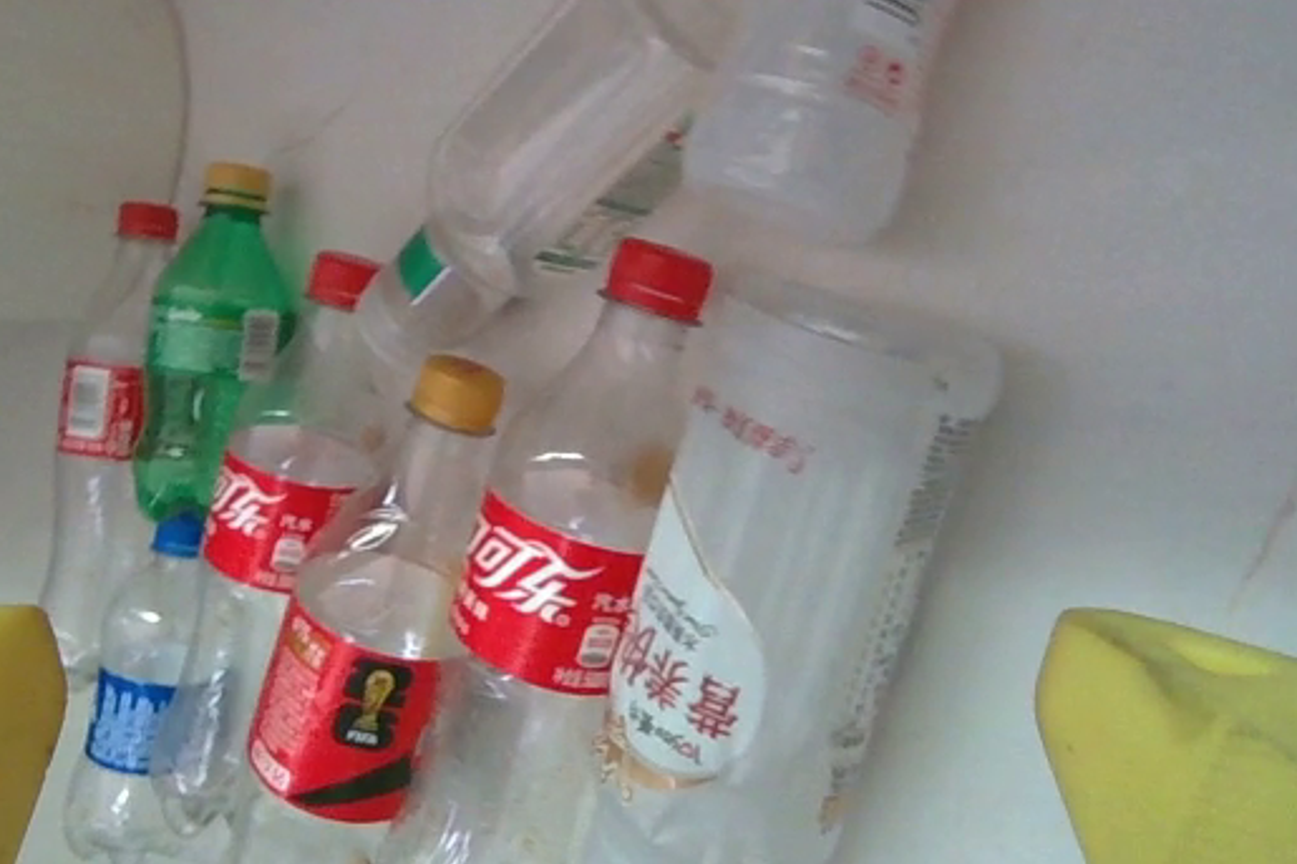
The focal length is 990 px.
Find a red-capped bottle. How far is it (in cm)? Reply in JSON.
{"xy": [487, 827], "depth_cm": 29.5}
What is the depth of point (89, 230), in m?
0.510
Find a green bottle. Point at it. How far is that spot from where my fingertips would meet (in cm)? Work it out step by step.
Where the fingertips would meet: pixel (550, 658), depth ≈ 9.4 cm
Green bottle: pixel (225, 303), depth ≈ 42.8 cm
Forward = object depth − fingertip depth = 42.8 − 9.4 = 33.4 cm
Right of the fingertips ≈ -13.6 cm
Down from the fingertips ≈ -3.4 cm
Distance = √(forward² + right² + down²) = √(33.4² + (-13.6)² + (-3.4)²) = 36.2 cm
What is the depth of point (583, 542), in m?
0.273
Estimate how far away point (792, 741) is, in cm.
22.9
